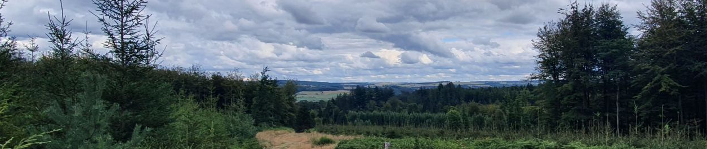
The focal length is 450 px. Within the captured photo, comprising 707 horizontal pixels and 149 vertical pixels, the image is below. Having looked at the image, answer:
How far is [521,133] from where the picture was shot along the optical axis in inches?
872

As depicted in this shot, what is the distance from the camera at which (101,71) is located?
8421mm

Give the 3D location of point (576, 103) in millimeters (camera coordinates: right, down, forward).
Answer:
(15436, 1967, 30069)

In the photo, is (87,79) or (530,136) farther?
(530,136)

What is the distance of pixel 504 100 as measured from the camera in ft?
232

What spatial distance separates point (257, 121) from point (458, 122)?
23.3 metres

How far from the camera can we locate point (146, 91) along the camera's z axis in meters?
8.33

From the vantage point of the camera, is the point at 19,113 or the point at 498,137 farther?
the point at 498,137

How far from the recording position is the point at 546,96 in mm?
31261

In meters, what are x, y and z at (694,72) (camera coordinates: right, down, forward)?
(19.99, -0.12, 24.89)

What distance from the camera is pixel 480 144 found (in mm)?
15213

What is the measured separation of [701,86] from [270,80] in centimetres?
4368

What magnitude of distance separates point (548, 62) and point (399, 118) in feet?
146

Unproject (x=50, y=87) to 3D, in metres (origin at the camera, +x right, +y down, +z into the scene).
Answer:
(-5.08, 0.21, 8.03)

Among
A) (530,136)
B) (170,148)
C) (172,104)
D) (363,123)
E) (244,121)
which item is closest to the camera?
(170,148)

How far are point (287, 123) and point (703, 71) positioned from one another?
152 ft

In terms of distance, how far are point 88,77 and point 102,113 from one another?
96 centimetres

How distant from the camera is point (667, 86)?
2303 cm

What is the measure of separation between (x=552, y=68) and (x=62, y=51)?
94.3 feet

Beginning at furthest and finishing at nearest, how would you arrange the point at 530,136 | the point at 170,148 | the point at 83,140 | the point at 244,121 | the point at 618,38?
1. the point at 618,38
2. the point at 244,121
3. the point at 530,136
4. the point at 170,148
5. the point at 83,140

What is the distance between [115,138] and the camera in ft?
25.6

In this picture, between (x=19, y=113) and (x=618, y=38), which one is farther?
(x=618, y=38)

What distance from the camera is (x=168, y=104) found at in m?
8.95
